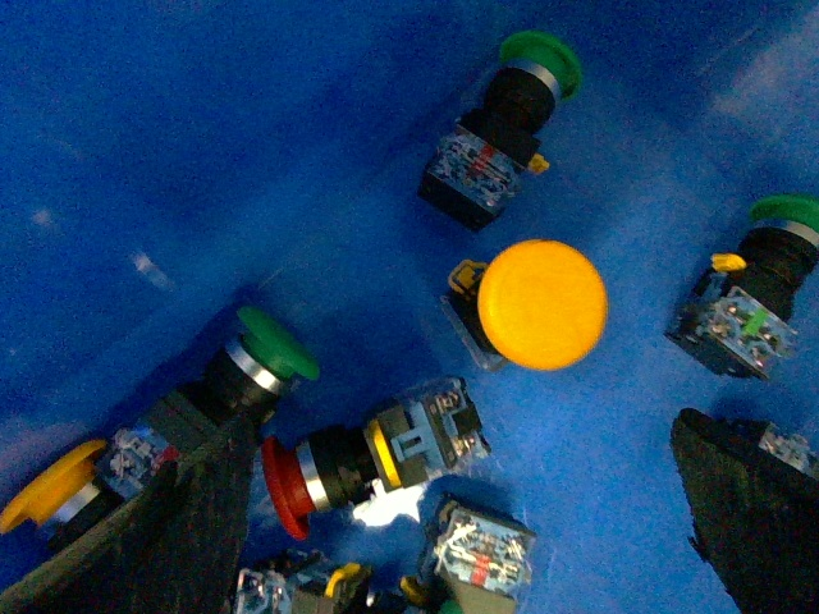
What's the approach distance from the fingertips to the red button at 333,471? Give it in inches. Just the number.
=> 1.8
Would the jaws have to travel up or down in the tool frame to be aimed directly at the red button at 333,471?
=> down
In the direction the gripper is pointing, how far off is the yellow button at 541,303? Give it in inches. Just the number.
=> 1.9
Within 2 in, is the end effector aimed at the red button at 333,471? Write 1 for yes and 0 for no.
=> 0
